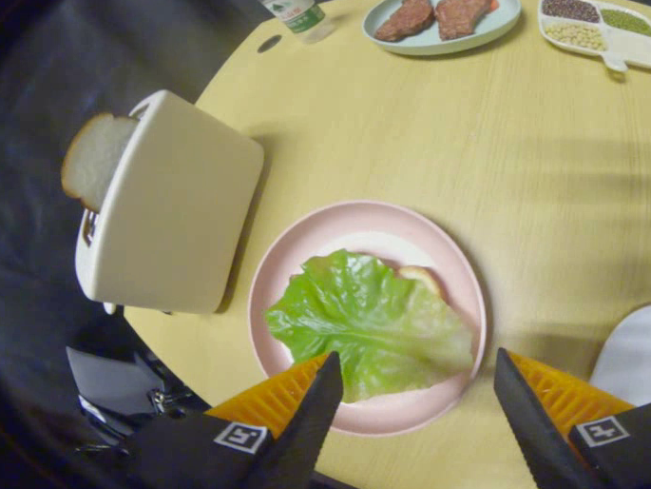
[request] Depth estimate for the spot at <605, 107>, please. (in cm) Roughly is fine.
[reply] 17 centimeters
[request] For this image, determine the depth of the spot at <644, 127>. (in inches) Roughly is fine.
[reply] 6 inches
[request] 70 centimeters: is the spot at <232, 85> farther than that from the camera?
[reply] No
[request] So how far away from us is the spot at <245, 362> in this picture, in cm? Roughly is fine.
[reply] 32 centimeters
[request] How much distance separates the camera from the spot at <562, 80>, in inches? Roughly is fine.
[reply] 8 inches
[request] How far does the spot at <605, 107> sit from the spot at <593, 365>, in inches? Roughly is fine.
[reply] 10 inches
